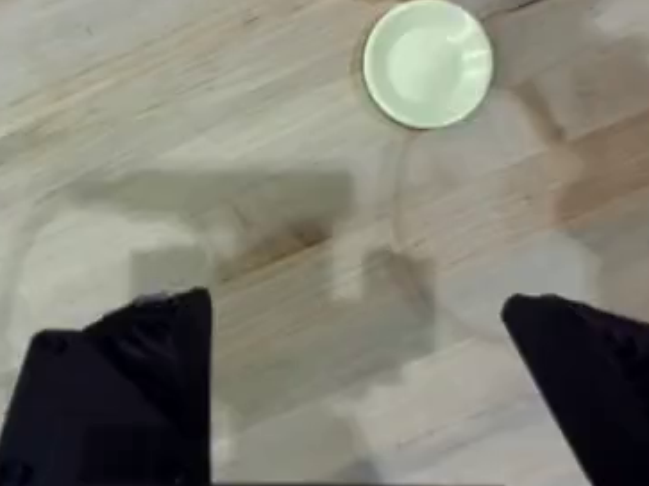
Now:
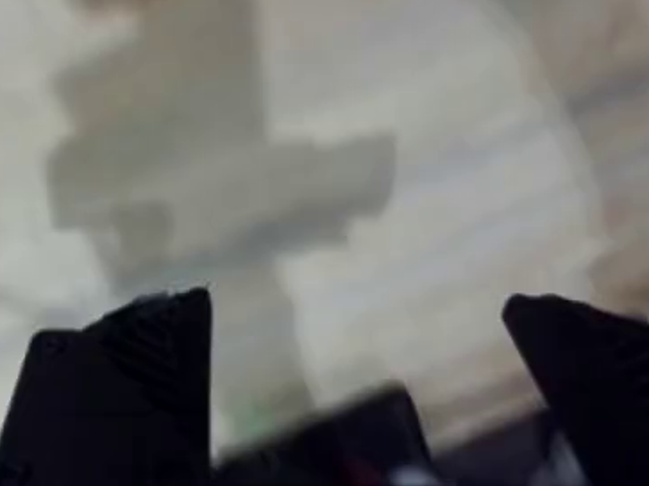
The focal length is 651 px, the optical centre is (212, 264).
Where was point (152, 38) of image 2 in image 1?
[270, 304]
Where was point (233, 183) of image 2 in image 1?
[337, 424]
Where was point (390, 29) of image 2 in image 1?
[471, 296]
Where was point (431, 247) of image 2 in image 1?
out of view
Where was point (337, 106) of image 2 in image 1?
[428, 359]
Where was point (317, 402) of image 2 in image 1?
out of view
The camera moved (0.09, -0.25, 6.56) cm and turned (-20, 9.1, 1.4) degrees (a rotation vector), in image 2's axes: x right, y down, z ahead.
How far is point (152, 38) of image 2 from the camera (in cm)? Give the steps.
Match in image 1: (270, 304)
Lens distortion: small
Corrected for the turn = (270, 304) rotated by (20, -9.1, -1.4) degrees = (164, 71)
Shift in y = 71 - 38 = 33 px
Pixels from centre = 71 - 264 = -193 px
Depth = (focal length * move down - pixels from centre * move ahead) / shift = (651 * (-0.25) - (-193) * 6.56) / 33 = (-162.75 - (-1266.08)) / 33 = 1103.33 / 33 = 33.4 cm
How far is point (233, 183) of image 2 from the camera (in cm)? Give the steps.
Match in image 1: (337, 424)
Lens distortion: small
Corrected for the turn = (337, 424) rotated by (20, -9.1, -1.4) degrees = (230, 190)
Shift in y = 190 - 183 = 7 px, too small to triangulate
Depth by eye: about 36.6 cm
